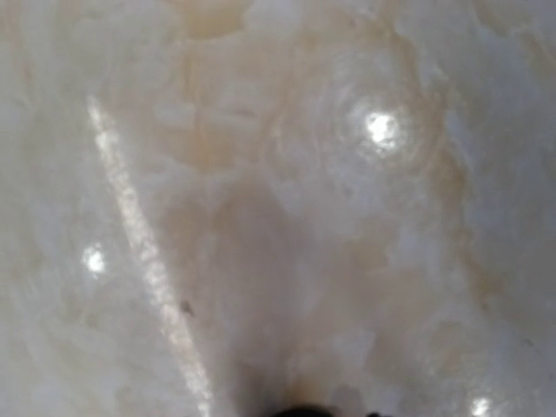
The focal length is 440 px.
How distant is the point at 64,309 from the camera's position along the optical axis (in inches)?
4.75

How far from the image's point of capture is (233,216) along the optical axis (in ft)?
0.381

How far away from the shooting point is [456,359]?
0.113 meters

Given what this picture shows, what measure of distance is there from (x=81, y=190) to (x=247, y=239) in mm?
49

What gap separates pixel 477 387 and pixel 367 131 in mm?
77

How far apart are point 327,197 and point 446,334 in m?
0.049

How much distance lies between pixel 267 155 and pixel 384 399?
2.90 inches

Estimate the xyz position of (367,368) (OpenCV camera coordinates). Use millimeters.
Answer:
(25, 43, 114)

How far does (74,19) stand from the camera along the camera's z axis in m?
0.118

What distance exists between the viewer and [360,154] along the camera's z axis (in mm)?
113

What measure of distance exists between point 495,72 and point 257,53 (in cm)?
6.5

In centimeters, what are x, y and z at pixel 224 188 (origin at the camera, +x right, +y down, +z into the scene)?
(-1.3, -0.5, 11.6)

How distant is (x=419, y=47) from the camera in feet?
0.366

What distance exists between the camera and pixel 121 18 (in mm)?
117

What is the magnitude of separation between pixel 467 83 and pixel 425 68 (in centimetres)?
1.2

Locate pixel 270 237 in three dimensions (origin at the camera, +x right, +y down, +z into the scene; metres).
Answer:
(-0.001, 0.007, 0.116)

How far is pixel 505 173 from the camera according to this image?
111 mm

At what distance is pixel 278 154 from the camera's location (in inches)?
4.52
